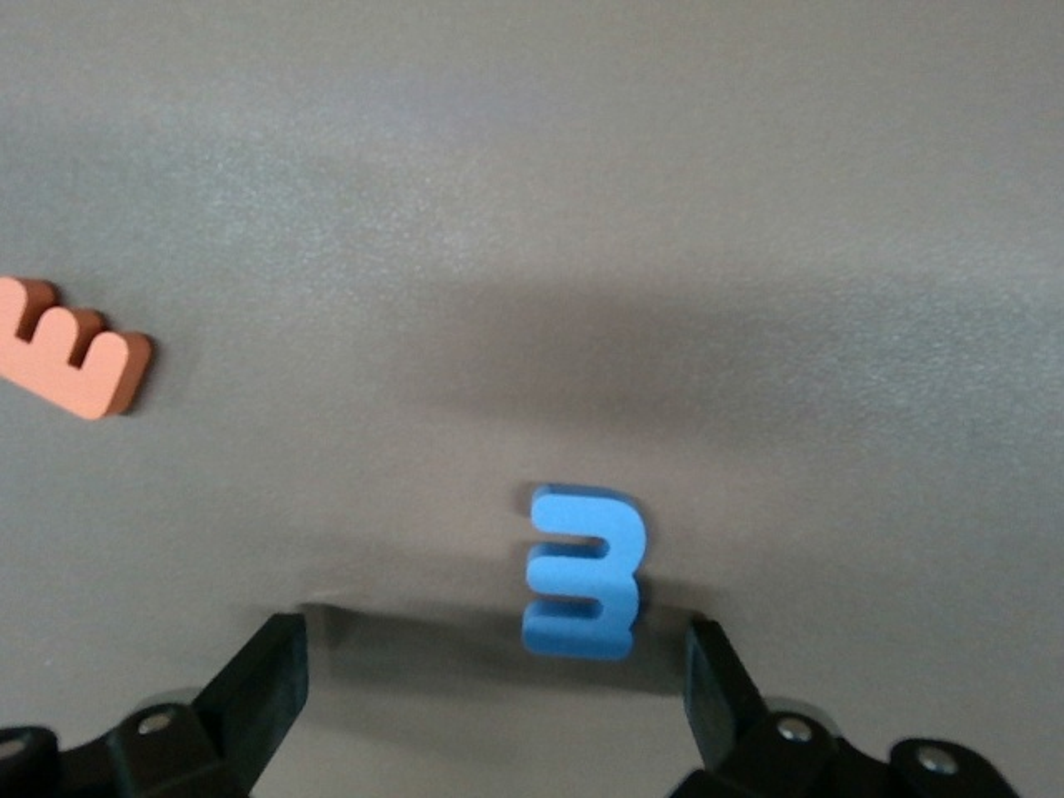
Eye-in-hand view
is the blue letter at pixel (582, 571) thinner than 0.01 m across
no
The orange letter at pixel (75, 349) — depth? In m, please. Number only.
0.133
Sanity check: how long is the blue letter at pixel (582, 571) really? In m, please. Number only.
0.037
